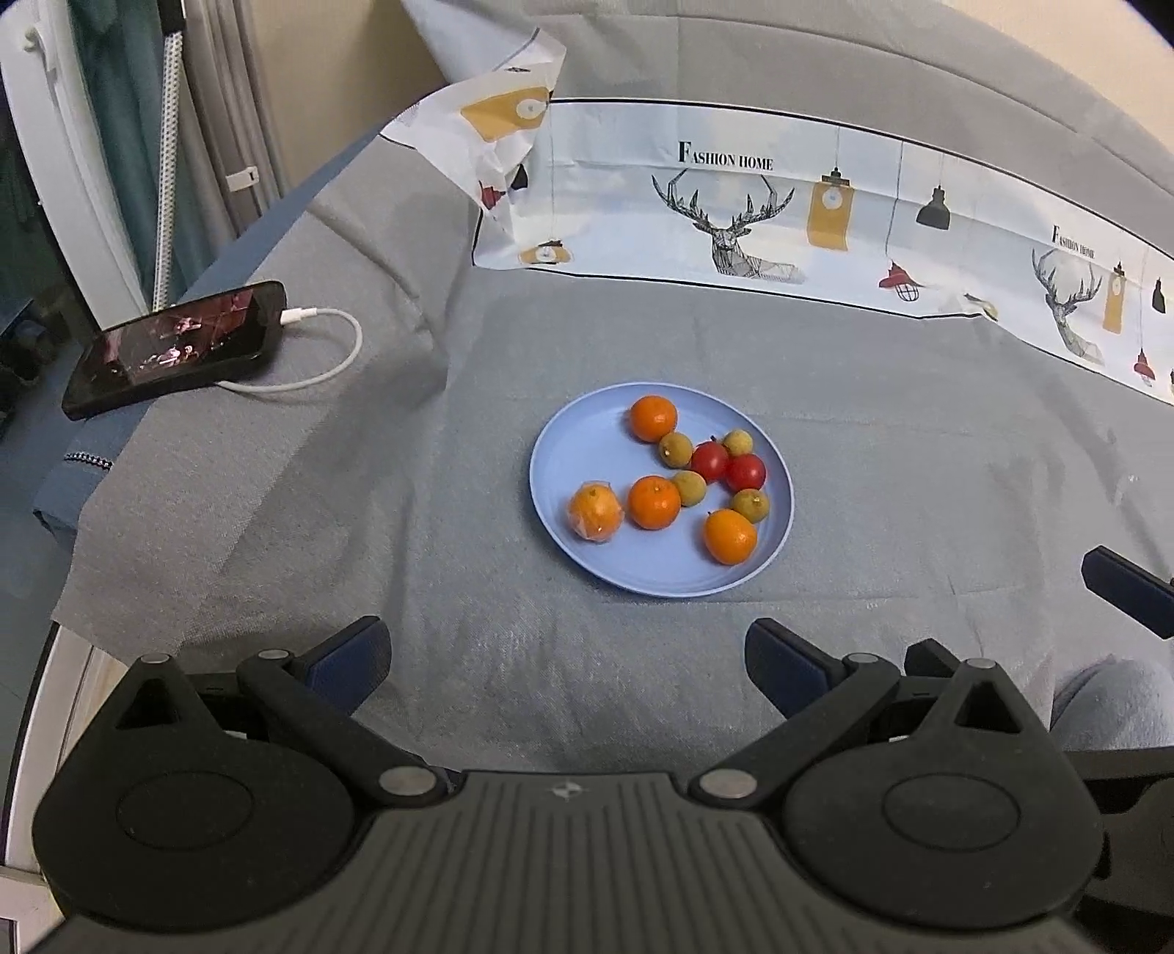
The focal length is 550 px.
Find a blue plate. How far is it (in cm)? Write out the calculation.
Pixel: (588, 442)
Edges: (530, 490), (792, 490)
Apparent size = 792 − 530 = 262 px
Real size ≈ 19.3 cm
Depth = focal length × real size ÷ apparent size = 550 × 19.3 ÷ 262 = 40.5 cm
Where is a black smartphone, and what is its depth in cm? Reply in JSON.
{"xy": [221, 336], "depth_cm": 25.7}
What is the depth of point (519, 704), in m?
0.314
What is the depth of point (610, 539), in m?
0.377
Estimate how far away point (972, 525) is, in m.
0.387
